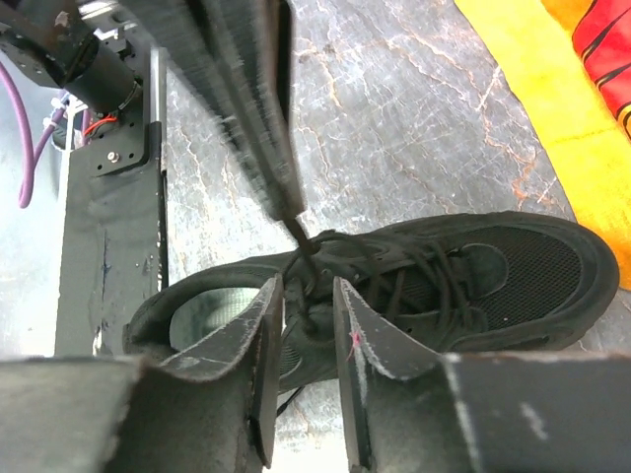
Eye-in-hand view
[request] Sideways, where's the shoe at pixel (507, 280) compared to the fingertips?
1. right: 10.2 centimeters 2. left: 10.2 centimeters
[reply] 1
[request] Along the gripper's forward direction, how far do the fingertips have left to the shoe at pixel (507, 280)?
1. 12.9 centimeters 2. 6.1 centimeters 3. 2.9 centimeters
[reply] 3
